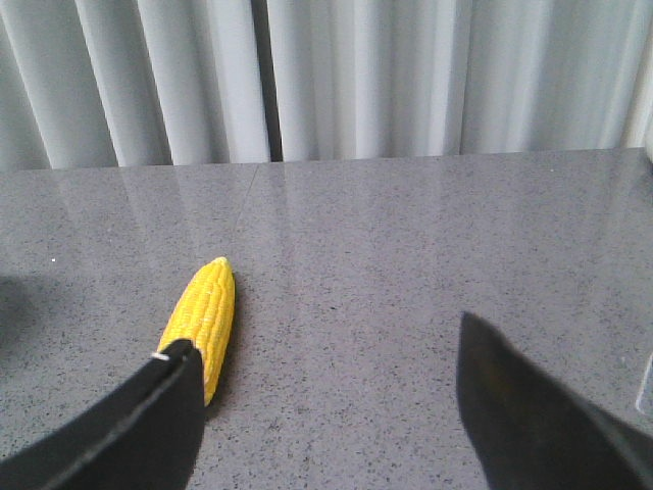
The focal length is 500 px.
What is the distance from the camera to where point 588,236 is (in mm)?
552

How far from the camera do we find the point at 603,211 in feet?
1.959

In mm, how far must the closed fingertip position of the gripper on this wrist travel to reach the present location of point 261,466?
249

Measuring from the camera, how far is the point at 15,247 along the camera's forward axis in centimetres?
59.0

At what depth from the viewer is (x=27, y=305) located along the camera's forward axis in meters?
0.489

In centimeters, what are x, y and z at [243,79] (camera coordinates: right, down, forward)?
(-11.5, -22.1, 72.3)

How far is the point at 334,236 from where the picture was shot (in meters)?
0.580

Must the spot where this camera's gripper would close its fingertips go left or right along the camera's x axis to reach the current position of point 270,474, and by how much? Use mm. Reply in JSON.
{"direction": "left", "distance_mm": 37}

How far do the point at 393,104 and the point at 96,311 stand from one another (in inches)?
19.68

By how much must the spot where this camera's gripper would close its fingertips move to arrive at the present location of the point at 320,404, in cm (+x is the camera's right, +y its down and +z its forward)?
(-0.5, 9.4, 25.5)

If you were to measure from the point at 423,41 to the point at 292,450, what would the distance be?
0.569 m

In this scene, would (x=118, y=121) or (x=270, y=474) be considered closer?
(x=270, y=474)

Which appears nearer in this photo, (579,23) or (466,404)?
(466,404)

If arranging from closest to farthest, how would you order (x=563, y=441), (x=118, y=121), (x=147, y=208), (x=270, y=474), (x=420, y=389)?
(x=563, y=441) < (x=270, y=474) < (x=420, y=389) < (x=147, y=208) < (x=118, y=121)

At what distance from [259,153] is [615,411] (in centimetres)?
58.2

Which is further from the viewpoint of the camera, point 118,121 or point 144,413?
point 118,121

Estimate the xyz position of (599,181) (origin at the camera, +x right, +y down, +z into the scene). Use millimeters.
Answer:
(364, -68, 668)

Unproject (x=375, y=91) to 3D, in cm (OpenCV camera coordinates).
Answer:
(7.6, -20.6, 73.2)

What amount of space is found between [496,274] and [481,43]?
0.374m

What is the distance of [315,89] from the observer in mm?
748

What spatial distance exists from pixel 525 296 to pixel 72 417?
390 mm

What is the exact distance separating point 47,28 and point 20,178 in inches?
8.91

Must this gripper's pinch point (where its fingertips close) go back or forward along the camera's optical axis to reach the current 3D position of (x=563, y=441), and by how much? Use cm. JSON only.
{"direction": "back", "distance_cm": 4.6}

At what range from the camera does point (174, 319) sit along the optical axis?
39.0cm

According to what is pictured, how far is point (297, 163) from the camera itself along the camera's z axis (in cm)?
77.3

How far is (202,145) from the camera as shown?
0.796m

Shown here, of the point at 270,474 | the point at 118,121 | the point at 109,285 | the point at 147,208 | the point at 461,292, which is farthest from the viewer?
the point at 118,121
